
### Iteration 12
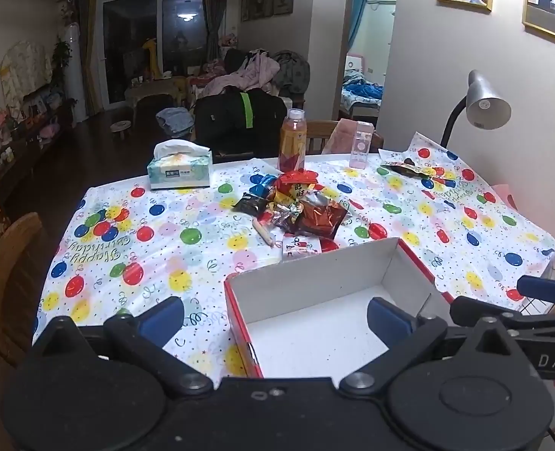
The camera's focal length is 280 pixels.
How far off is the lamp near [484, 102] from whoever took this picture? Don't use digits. Fifty-five centimetres
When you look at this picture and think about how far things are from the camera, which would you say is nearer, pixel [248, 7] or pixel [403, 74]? Pixel [403, 74]

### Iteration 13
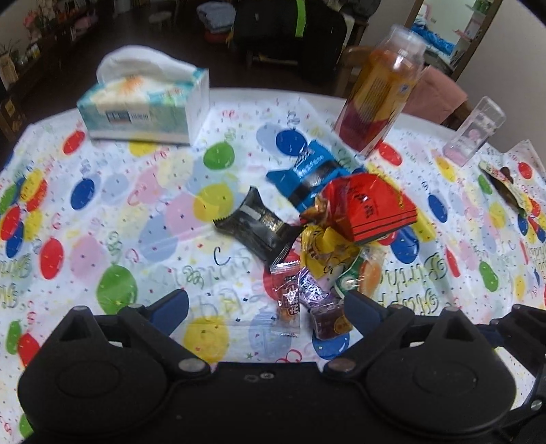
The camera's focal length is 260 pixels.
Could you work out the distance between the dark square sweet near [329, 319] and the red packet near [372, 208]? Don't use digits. Ten centimetres
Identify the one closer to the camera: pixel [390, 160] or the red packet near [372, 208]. The red packet near [372, 208]

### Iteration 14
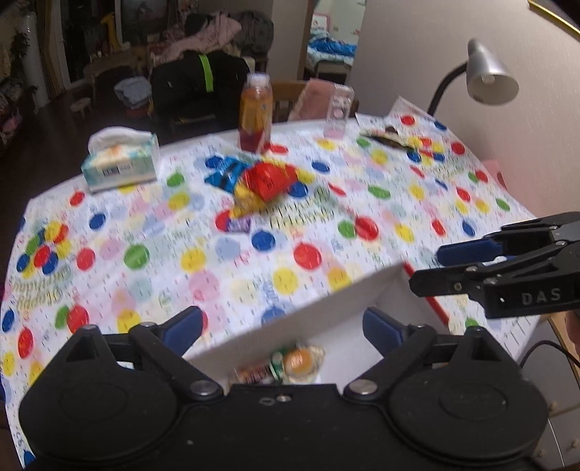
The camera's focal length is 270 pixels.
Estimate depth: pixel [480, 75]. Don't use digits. Thirty-seven centimetres
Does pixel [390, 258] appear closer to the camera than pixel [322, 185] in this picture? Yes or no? Yes
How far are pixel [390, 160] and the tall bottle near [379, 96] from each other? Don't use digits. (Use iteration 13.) Twelve centimetres
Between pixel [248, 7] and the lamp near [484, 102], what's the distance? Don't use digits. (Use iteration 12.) Three hundred ninety-four centimetres

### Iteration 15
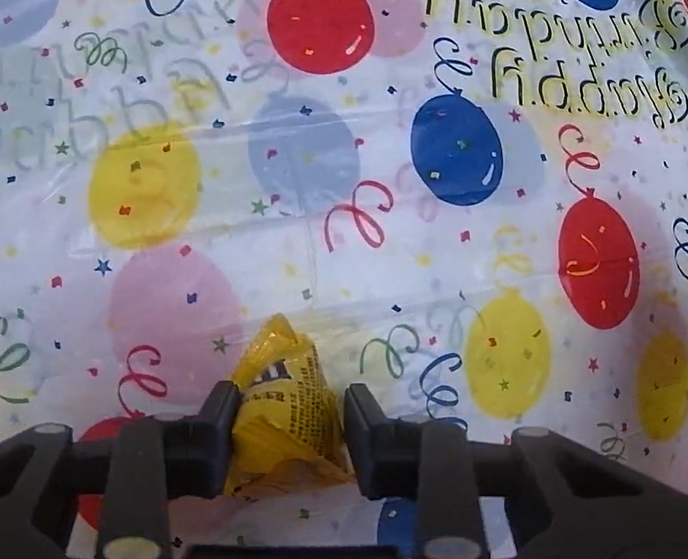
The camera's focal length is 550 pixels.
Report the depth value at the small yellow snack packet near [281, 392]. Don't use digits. Fourteen centimetres
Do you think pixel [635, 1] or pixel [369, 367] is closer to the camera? Pixel [369, 367]
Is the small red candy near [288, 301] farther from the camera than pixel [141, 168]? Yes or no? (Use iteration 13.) No
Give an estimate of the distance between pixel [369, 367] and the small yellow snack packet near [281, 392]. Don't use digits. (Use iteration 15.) Five centimetres
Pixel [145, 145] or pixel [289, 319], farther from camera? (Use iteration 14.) Pixel [145, 145]
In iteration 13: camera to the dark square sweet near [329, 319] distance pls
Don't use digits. Twenty centimetres
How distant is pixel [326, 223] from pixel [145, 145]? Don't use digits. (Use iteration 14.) Thirty-eight centimetres
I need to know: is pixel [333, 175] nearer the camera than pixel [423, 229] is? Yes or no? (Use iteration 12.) No
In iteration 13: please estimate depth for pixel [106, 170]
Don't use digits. Twenty-six centimetres
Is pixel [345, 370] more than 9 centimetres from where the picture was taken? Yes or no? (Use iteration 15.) Yes
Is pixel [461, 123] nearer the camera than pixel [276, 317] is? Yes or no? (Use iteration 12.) No
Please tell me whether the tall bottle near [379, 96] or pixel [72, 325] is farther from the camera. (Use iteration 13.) The tall bottle near [379, 96]
